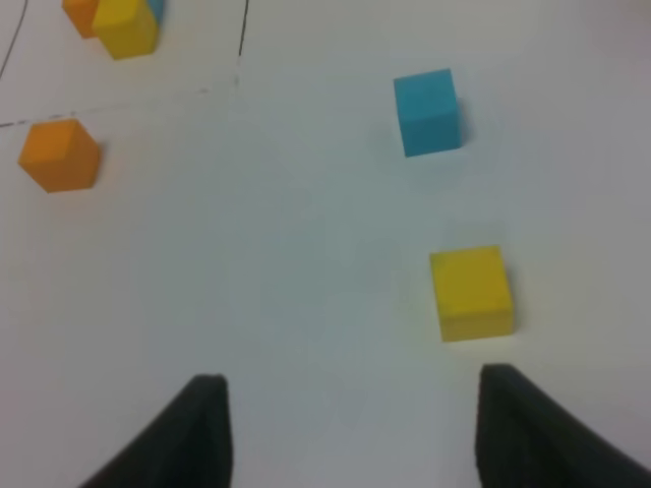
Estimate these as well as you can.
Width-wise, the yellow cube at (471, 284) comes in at 0.039 m.
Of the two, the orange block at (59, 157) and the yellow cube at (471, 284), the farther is the orange block.
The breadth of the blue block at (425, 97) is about 0.039 m.
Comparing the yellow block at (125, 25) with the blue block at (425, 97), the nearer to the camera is the blue block.
